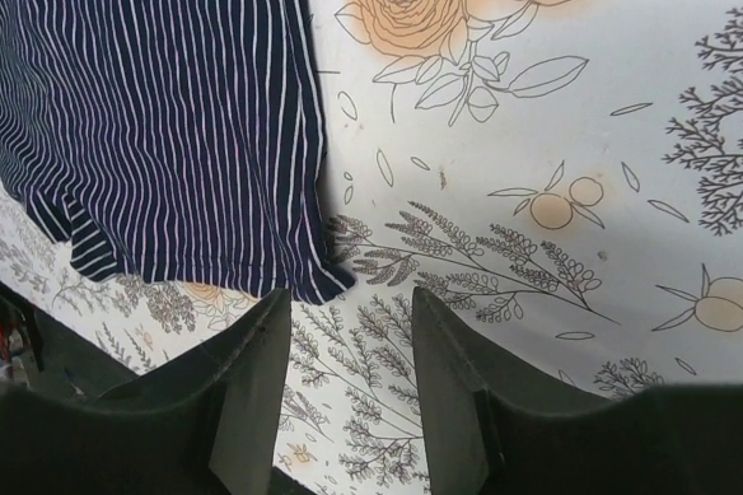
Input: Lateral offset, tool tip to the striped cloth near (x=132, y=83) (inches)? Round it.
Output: Roughly 4 in to the left for the striped cloth near (x=132, y=83).
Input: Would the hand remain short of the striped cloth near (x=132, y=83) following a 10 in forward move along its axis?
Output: No
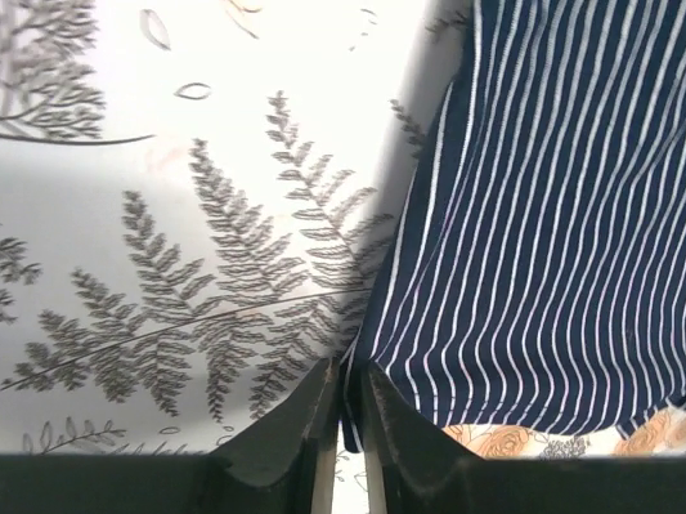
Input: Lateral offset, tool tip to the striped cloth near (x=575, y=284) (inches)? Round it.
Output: Roughly 3 in to the right for the striped cloth near (x=575, y=284).
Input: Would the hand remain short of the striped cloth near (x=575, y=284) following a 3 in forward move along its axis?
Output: No
